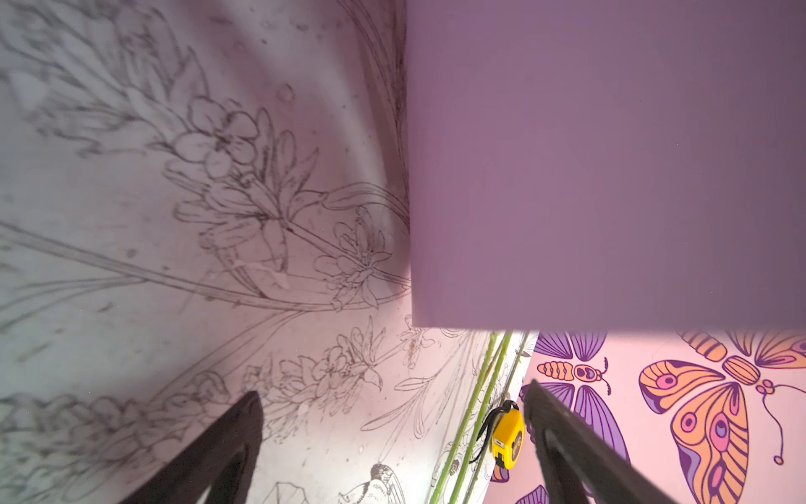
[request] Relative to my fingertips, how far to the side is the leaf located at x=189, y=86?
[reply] left 2.2 inches
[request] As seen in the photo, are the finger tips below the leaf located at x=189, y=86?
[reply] yes
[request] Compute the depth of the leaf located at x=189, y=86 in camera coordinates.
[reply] 3.0 inches
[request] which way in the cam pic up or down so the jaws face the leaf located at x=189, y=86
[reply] up
